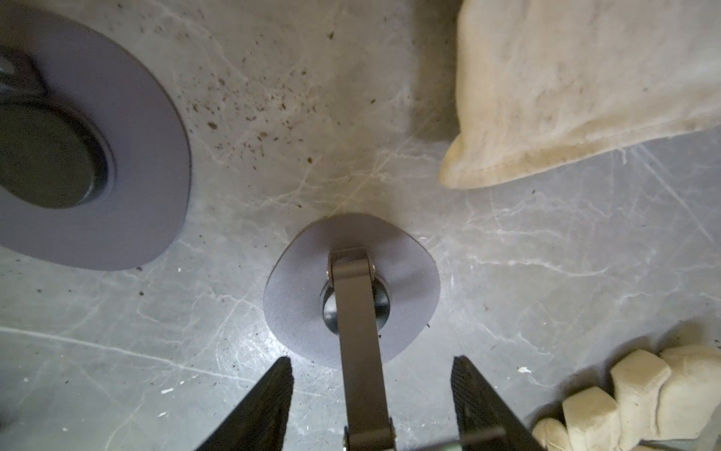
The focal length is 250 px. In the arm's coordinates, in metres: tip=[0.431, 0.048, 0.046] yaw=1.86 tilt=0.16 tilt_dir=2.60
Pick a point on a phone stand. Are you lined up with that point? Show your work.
Phone stand: at (357, 320)
Where the gripper would land: (369, 372)
Error right in the picture ~ -0.004 m
Error up in the picture ~ 0.017 m
Picture right, in the arm's axes = (cos(yaw), sin(yaw)) = (cos(1.86), sin(1.86)) = (-0.285, 0.958)
Picture up, in the arm's axes = (-sin(yaw), cos(yaw)) = (-0.958, -0.285)
Move = error right * picture right + error up * picture up = -0.004 * (-0.285, 0.958) + 0.017 * (-0.958, -0.285) = (-0.015, -0.009) m
New position = tip + move = (0.431, 0.048) + (-0.015, -0.009) = (0.416, 0.039) m
Length of the move = sqrt((-0.015)**2 + (-0.009)**2) = 0.017 m
Lined up (within 0.02 m)? 0.017 < 0.02, so yes
